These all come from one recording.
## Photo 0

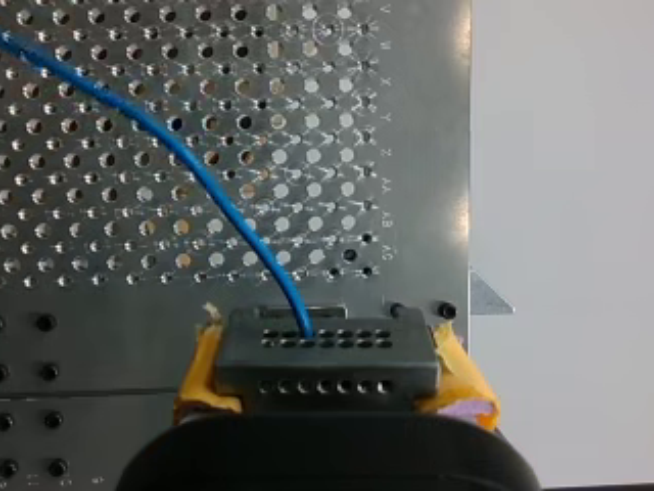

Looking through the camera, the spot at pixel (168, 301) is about 367 millimetres away.
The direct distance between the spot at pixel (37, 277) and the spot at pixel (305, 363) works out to 305 millimetres.
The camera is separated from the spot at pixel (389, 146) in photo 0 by 363 millimetres.
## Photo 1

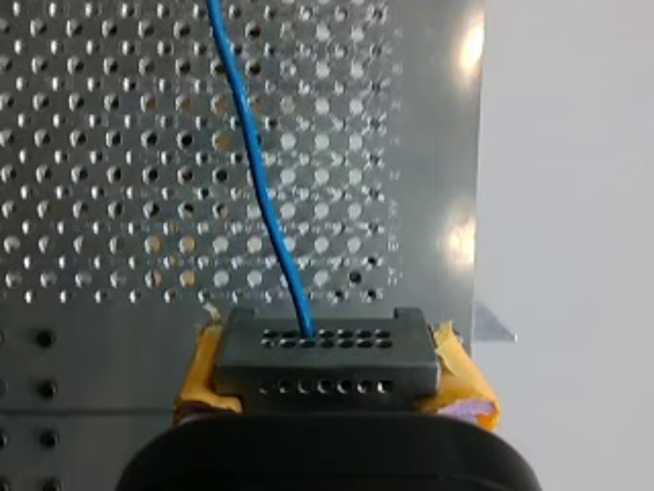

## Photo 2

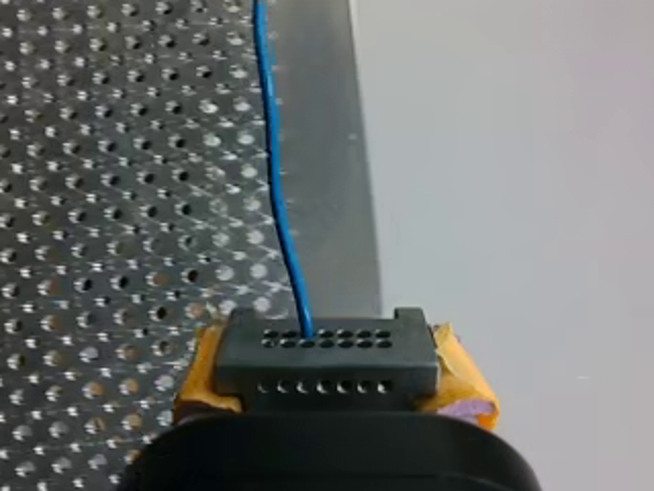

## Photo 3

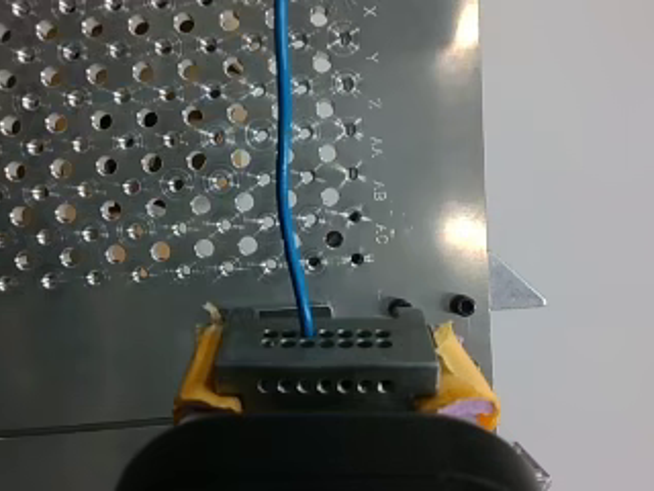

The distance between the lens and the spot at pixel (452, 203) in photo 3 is 288 millimetres.
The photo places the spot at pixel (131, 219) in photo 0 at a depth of 361 millimetres.
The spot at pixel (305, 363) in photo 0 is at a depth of 107 millimetres.
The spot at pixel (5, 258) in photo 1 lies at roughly 355 millimetres from the camera.
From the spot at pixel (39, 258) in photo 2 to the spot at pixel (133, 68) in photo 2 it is 123 millimetres.
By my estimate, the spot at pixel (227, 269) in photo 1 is 363 millimetres from the camera.
